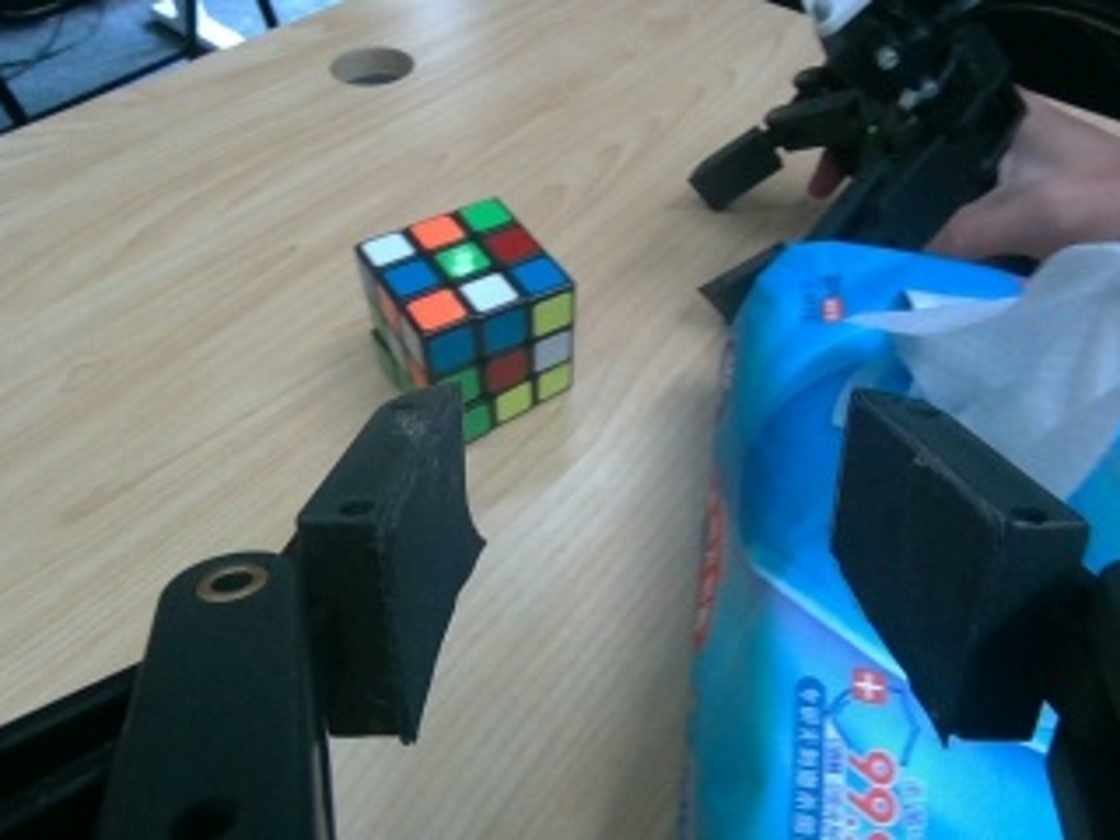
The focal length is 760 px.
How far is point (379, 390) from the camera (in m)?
0.291
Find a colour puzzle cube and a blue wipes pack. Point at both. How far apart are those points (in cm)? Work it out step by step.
Colour puzzle cube: pixel (467, 288), depth ≈ 24.5 cm
Blue wipes pack: pixel (817, 757), depth ≈ 14.7 cm
Gap across the image ≈ 13.6 cm
Depth gap = 24.5 - 14.7 = 9.8 cm
Total distance = √(gap across the image² + depth gap²) = √(13.6² + 9.8²) = 16.8 cm
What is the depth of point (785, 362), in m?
0.214
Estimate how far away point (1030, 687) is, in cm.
7.5
